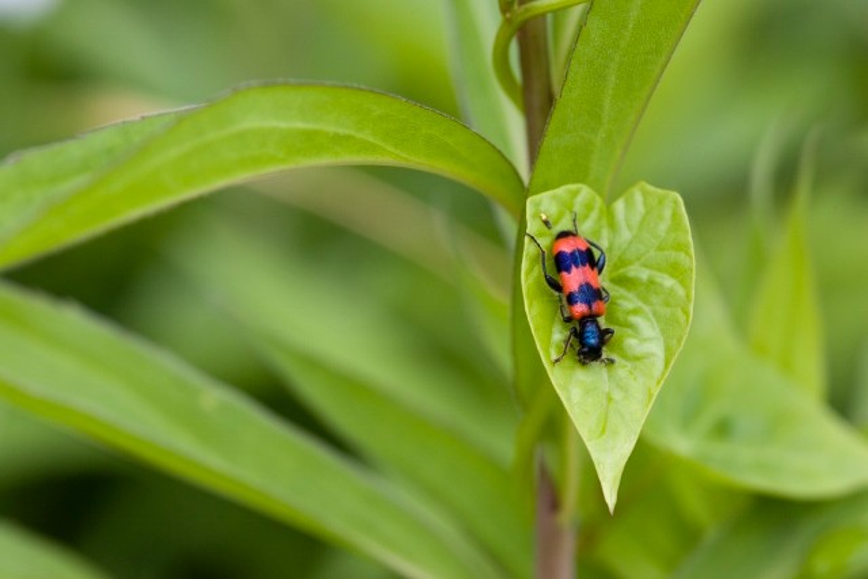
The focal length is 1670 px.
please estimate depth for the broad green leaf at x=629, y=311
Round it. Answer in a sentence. The camera is 17cm from the broad green leaf at x=629, y=311.
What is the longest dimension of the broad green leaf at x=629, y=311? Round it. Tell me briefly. around 3cm
